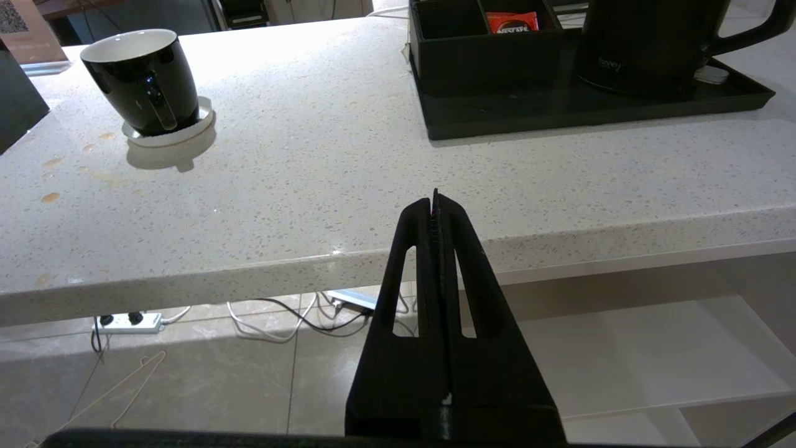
| Euclidean distance the black kettle to the white saucer | 468 millimeters. |
| the small black cup_width | 81 millimeters. |
| the small black cup camera range | 374 millimeters. |
